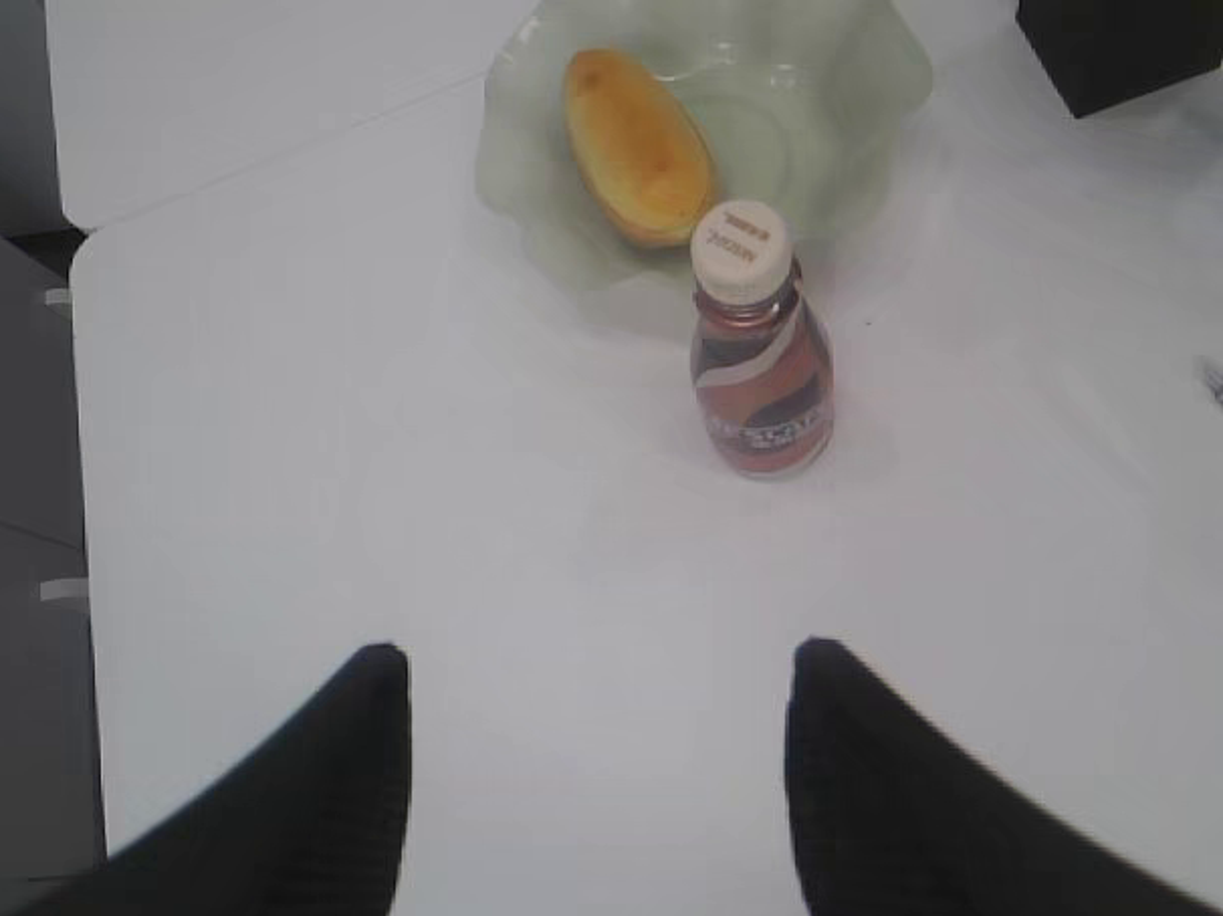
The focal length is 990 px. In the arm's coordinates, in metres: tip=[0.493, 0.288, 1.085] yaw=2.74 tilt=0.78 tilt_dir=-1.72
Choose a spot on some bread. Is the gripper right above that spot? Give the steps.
Bread: at (642, 156)
Spot straight below the gripper: (767, 810)
Offset right in the picture ≈ -0.037 m
Offset up in the picture ≈ 0.286 m
Picture right, in the arm's axes = (cos(yaw), sin(yaw)) = (cos(2.74), sin(2.74)) = (-0.920, 0.391)
Picture up, in the arm's axes = (-sin(yaw), cos(yaw)) = (-0.391, -0.920)
Move = offset right · picture right + offset up · picture up = -0.037 · (-0.920, 0.391) + 0.286 · (-0.391, -0.920) = (-0.078, -0.278) m
Target = tip + move = (0.493, 0.288) + (-0.078, -0.278) = (0.415, 0.010) m
Length of the move = √((-0.078)² + (-0.278)²) = 0.289 m
Lined up (within 0.02 m)? 0.289 ≥ 0.02, so no
